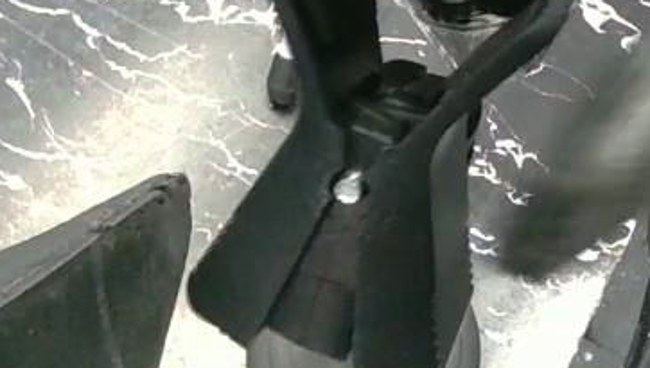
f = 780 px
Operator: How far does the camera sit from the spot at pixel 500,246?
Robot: About 41 centimetres
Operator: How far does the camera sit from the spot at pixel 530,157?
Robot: About 43 centimetres
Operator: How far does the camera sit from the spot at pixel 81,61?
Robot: About 44 centimetres
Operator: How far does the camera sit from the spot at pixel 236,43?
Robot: About 45 centimetres
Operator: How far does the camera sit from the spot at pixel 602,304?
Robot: About 40 centimetres
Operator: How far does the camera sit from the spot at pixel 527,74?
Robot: About 45 centimetres
